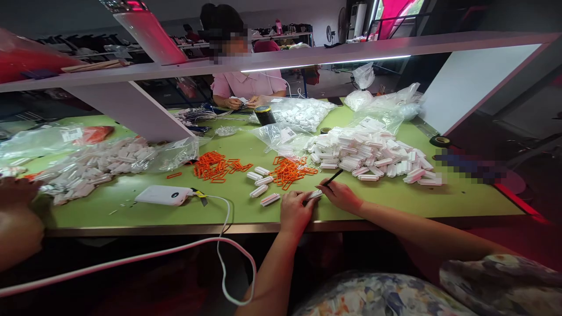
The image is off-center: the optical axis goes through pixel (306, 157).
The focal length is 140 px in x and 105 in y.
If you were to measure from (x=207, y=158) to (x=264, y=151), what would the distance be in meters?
0.219

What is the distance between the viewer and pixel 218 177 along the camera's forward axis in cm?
49.8

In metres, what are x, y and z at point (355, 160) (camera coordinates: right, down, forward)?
(0.158, 0.012, 0.459)

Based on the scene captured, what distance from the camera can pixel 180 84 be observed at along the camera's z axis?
1.963 metres

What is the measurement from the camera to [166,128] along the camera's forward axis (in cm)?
63.7

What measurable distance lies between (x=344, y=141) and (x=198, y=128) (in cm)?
75.1

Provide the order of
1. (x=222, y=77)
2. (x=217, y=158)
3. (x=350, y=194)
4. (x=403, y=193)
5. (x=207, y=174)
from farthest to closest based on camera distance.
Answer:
(x=222, y=77) > (x=217, y=158) > (x=207, y=174) > (x=403, y=193) > (x=350, y=194)

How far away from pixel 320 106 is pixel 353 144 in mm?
359

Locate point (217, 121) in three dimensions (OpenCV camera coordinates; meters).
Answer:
(-0.513, -0.277, 0.828)

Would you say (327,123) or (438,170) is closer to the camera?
(438,170)

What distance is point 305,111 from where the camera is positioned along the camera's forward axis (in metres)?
0.650

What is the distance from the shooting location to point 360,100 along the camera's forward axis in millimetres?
744

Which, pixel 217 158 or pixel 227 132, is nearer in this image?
pixel 217 158

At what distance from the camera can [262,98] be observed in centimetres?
78.3

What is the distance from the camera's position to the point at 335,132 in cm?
55.6

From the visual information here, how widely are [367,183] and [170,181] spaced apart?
67.6 cm

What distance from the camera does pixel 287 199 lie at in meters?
0.365

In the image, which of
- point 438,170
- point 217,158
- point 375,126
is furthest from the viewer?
point 375,126

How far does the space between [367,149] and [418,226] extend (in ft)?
0.911

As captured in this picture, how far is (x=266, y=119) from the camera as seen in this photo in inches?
22.30

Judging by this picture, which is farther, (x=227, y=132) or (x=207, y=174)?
(x=227, y=132)

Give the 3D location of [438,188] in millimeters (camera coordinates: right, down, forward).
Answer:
(370, 117, 398)

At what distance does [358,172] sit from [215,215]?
1.453ft
